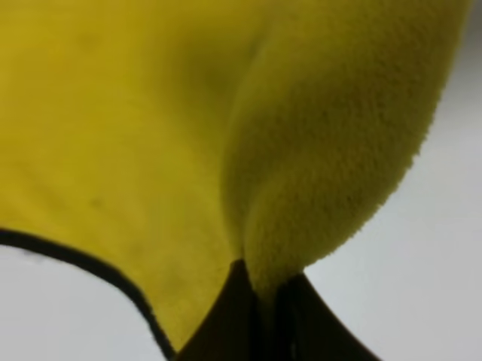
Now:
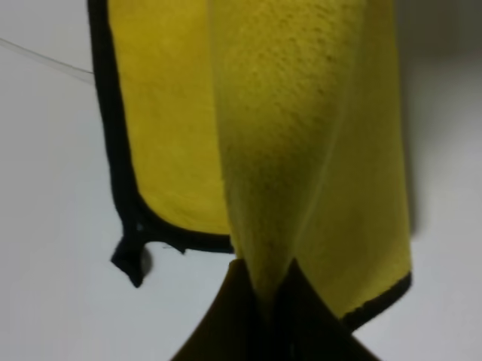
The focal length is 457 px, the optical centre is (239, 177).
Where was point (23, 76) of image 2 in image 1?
out of view
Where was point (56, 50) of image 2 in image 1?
out of view
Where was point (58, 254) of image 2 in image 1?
out of view
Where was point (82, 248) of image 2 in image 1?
out of view
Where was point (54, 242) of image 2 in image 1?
out of view
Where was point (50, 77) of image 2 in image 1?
out of view
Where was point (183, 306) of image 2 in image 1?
[86, 323]
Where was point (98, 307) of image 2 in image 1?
out of view
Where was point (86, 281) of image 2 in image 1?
out of view
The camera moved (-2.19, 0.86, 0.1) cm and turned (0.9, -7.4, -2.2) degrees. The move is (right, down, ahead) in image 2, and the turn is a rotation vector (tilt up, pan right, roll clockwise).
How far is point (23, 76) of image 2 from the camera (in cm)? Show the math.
Match in image 1: out of view, so can't triangulate
Depth ≈ 25.1 cm
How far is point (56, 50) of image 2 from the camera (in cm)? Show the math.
Match in image 1: out of view, so can't triangulate
Depth ≈ 24.1 cm
